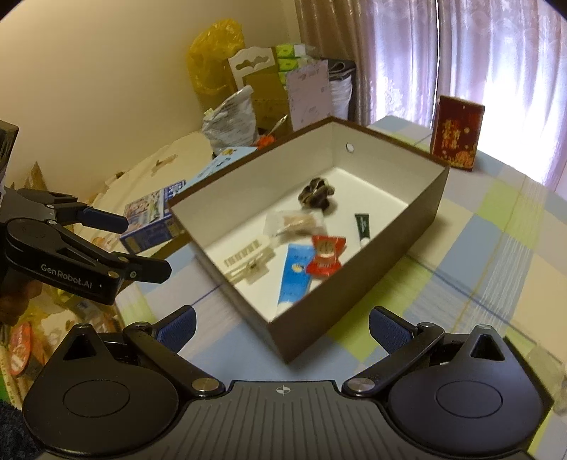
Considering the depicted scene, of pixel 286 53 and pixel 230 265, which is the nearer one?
pixel 230 265

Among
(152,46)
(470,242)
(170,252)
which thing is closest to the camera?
(470,242)

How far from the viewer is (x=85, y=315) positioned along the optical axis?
61.4cm

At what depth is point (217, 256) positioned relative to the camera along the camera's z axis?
427 millimetres

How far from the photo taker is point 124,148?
1.33 meters

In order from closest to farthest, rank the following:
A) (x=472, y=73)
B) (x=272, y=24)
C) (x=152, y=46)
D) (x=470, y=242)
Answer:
1. (x=470, y=242)
2. (x=472, y=73)
3. (x=152, y=46)
4. (x=272, y=24)

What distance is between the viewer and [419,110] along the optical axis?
127.9 centimetres

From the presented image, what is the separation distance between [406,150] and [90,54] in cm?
155.7

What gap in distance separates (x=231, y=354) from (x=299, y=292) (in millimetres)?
117

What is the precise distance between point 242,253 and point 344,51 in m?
1.70

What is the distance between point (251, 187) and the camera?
1.437 ft

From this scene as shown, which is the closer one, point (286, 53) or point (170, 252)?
point (170, 252)

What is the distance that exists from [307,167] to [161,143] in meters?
1.35

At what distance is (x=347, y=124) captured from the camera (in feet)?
1.44

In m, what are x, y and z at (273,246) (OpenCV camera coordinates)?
(-0.007, 0.005, 0.416)

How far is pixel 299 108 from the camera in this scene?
1.14 m

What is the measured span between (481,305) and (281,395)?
0.37 m

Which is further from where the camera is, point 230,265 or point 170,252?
point 170,252

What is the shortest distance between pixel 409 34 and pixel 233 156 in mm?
1266

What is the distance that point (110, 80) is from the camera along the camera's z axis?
3.382 ft

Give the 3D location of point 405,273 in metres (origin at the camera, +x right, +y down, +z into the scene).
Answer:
(0.182, 0.043, 0.345)

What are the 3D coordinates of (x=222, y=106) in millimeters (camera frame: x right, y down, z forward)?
(-241, -594, 1022)

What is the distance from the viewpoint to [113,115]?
117.0 cm
